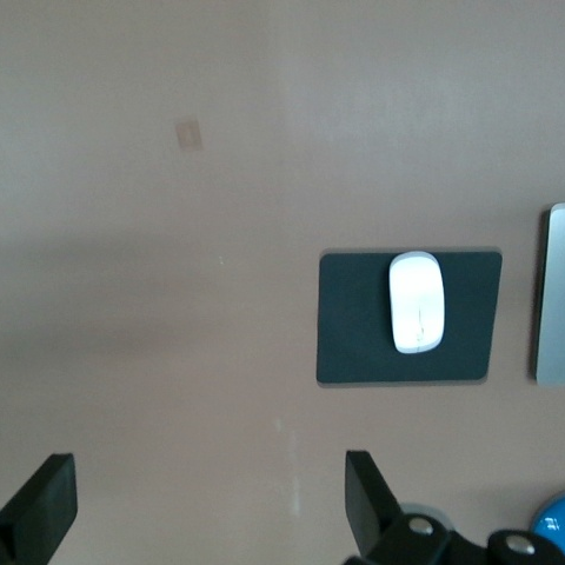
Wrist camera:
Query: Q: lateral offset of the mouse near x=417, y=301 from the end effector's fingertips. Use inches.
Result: Right by 8.0 inches
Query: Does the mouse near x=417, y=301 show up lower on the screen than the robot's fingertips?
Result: No
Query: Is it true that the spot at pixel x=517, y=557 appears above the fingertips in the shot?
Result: No
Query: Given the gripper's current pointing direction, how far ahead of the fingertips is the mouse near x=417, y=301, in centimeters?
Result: 34.0 centimeters
